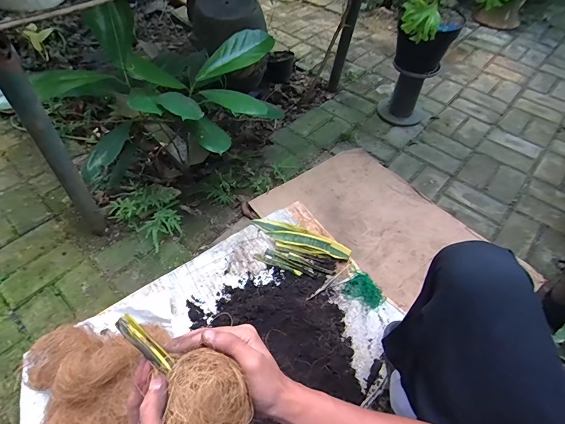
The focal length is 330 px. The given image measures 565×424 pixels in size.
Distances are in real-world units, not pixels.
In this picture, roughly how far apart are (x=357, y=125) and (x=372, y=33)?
89.5cm

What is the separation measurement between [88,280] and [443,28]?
1358 millimetres

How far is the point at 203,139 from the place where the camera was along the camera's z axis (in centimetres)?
84.6

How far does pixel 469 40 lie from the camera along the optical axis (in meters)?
2.019

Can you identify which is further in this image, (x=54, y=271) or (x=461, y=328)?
(x=54, y=271)

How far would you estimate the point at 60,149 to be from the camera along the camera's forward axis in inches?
27.92

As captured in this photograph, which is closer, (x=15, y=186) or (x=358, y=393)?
(x=358, y=393)

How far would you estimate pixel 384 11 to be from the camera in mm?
2205

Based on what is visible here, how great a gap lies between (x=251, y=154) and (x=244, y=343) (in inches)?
36.71

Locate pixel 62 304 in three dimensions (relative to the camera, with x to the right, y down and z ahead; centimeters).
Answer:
(-57.3, 24.0, 84.8)

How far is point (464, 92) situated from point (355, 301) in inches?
49.57

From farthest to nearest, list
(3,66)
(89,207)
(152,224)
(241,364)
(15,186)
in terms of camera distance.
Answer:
(15,186) → (152,224) → (89,207) → (3,66) → (241,364)

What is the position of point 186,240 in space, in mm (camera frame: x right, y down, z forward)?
(-287, 85, 973)

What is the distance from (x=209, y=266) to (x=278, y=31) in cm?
146.3

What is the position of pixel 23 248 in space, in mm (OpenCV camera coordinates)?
(-743, 106, 932)

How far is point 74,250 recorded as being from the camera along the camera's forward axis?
3.084ft

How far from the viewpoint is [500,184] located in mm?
1164

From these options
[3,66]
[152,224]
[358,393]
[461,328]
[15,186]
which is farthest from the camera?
[15,186]

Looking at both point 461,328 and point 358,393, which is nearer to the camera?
point 461,328

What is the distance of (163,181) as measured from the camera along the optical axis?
114.2cm

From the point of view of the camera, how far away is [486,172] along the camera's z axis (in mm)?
1203

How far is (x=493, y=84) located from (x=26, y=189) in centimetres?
204.3

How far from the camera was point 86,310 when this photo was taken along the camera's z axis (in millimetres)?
837
